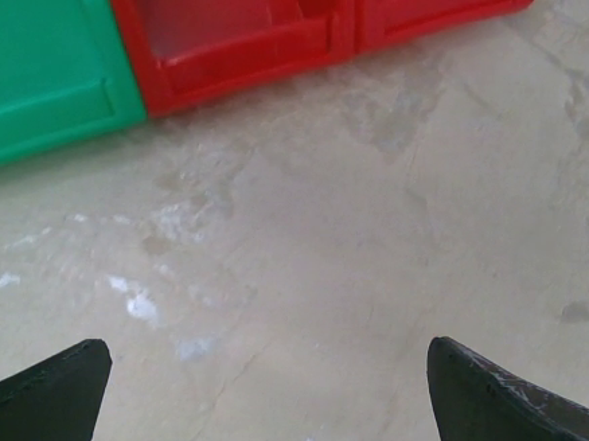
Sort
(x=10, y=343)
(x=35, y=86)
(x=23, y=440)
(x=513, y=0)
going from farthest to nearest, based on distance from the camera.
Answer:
(x=513, y=0), (x=35, y=86), (x=10, y=343), (x=23, y=440)

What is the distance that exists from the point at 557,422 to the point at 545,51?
1.105 ft

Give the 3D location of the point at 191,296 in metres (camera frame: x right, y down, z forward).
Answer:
(-0.059, 0.044, 0.297)

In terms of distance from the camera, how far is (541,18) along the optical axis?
0.363 meters

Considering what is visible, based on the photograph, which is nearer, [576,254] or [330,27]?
[330,27]

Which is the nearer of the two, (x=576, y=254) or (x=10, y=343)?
(x=10, y=343)

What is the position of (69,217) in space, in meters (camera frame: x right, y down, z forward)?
(-0.126, -0.002, 0.293)

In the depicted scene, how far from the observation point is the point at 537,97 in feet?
1.159

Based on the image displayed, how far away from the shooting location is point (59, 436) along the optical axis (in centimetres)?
11.3

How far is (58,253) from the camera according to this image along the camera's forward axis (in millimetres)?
289

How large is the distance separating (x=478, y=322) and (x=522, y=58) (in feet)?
0.585

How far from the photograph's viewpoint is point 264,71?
0.289 meters

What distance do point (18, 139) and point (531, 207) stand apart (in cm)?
30.3

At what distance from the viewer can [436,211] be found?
0.329 m

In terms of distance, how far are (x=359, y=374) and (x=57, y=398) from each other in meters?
0.220

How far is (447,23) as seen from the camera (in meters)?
0.316

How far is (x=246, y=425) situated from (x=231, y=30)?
23.3 cm

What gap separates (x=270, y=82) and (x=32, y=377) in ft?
0.822

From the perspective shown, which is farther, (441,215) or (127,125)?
(441,215)

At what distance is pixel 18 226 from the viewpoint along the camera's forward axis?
28.8 centimetres

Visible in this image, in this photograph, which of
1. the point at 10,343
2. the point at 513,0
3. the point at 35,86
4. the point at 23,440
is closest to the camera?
the point at 23,440

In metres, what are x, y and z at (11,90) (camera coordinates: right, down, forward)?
(-0.158, -0.072, 0.296)

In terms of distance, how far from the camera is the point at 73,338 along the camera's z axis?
0.283 metres
